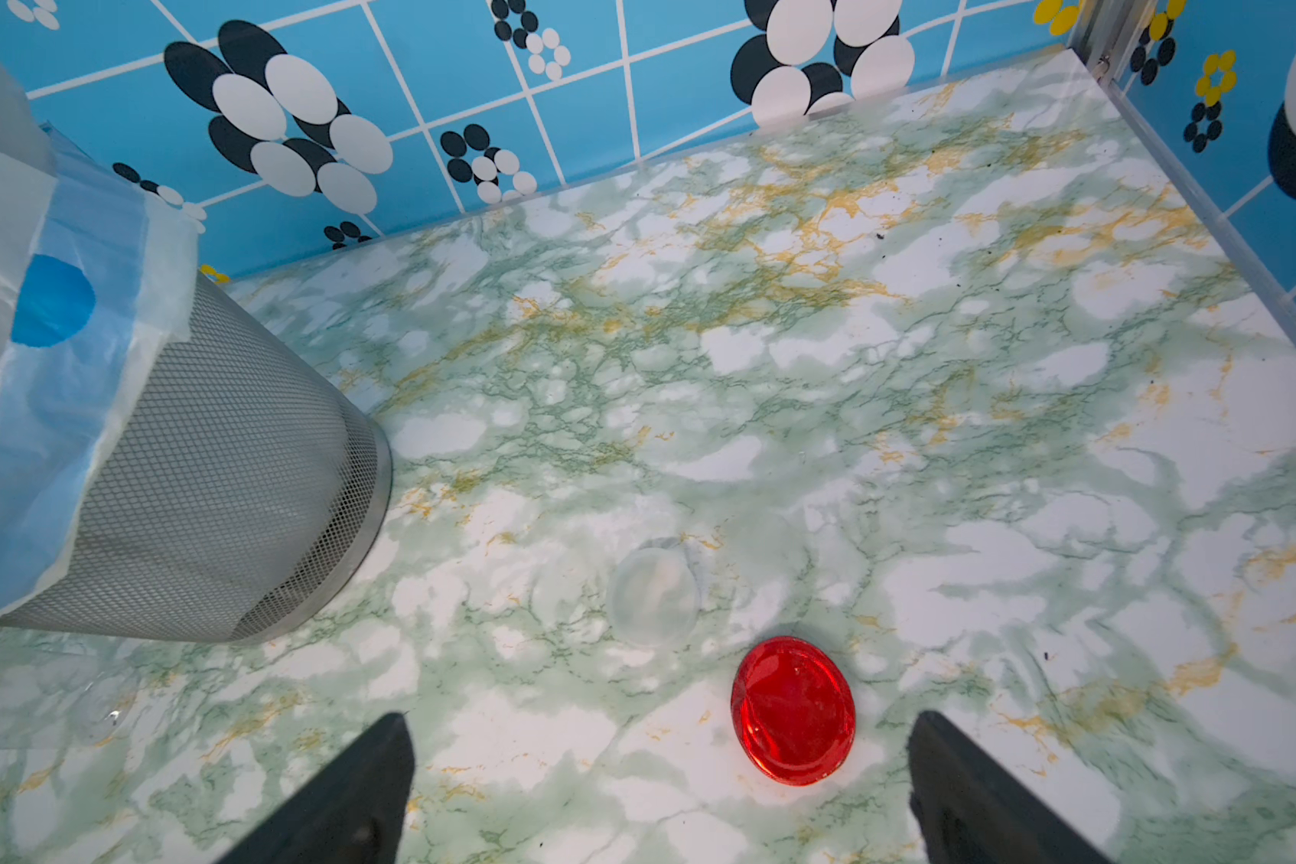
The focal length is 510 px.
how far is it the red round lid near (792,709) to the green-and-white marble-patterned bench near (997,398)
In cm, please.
21.9 cm or so.
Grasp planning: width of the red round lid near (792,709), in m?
Just about 0.061 m.
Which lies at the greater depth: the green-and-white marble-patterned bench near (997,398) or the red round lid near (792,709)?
It would be the green-and-white marble-patterned bench.
